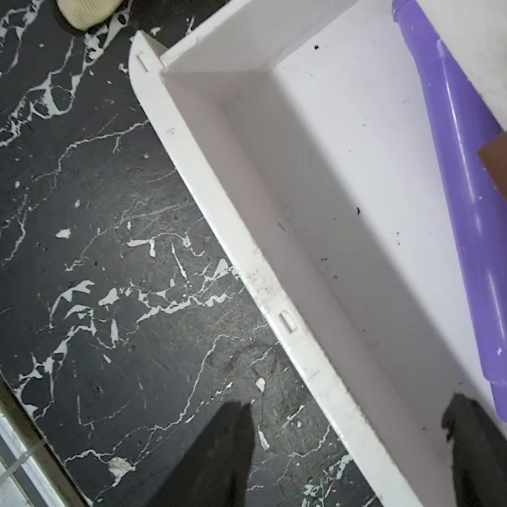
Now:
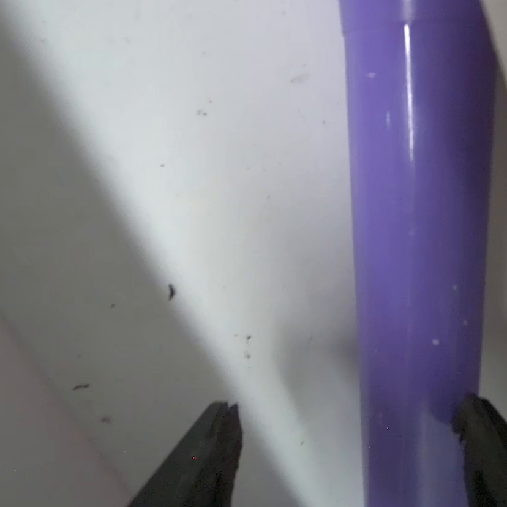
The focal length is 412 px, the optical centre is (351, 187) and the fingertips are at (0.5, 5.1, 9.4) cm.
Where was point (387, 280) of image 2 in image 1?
[457, 182]
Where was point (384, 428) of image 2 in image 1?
[467, 254]
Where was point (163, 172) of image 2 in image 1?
[350, 154]
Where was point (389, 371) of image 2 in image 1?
[465, 223]
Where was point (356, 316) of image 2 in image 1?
[446, 203]
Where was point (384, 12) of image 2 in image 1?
[427, 59]
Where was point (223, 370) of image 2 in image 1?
[388, 252]
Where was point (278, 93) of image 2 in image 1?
[395, 110]
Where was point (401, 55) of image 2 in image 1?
[442, 74]
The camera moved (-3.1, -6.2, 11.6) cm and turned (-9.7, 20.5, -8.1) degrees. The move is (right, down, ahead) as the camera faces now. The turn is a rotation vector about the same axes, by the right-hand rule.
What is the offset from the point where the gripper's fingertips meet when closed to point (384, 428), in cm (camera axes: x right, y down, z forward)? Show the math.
Same point in image 1: (467, 254)
Lens distortion: small
Corrected for the turn = (467, 254) rotated by (9.7, -20.5, 8.1) degrees = (311, 187)
Parallax in y = 187 - 428 = -241 px
Pixels from centre = 187 - 187 = 0 px
Depth = (focal length * move down - pixels from centre * move ahead) / parallax = (412 * (-6.2) - 0 * 11.6) / (-241) = (-2554.4 - 0) / (-241) = -2554.4 / (-241) = 10.6 cm
Right of the camera ~ 0.8 cm
Down from the camera ~ 5.8 cm
Offset = (right, down, depth) - fingertips = (0.8, 5.8, 10.6) - (0.5, 5.1, 9.4) = (0.3, 0.7, 1.2) cm
Between the fingers? maybe
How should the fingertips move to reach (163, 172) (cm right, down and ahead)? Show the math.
Same point in image 1: (350, 154)
Lens distortion: small
Corrected for the turn = (350, 154) rotated by (9.7, -20.5, 8.1) degrees = (204, 66)
Parallax in y = 66 - 172 = -106 px
Pixels from centre = 66 - 187 = -121 px
Depth = (focal length * move down - pixels from centre * move ahead) / parallax = (412 * (-6.2) - (-121) * 11.6) / (-106) = (-2554.4 - (-1403.6)) / (-106) = -1150.8 / (-106) = 10.9 cm
Right of the camera = (x - centre x) * depth / focal length = (163 - 351) * 10.9 / 412 = -5.0 cm
Down from the camera = (y - centre y) * depth / focal length = (172 - 187) * 10.9 / 412 = -0.4 cm
Offset = (right, down, depth) - fingertips = (-5.0, -0.4, 10.9) - (0.5, 5.1, 9.4) = (-5.5, -5.5, 1.5) cm
Between the fingers? no
